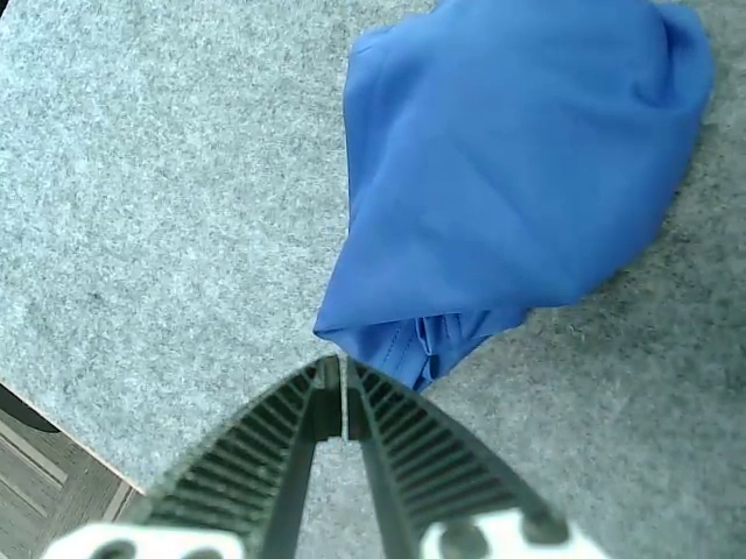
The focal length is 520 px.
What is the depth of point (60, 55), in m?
0.322
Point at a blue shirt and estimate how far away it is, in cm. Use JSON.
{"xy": [512, 175], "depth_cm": 19.2}
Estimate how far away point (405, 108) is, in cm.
20.8
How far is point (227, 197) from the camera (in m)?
0.289
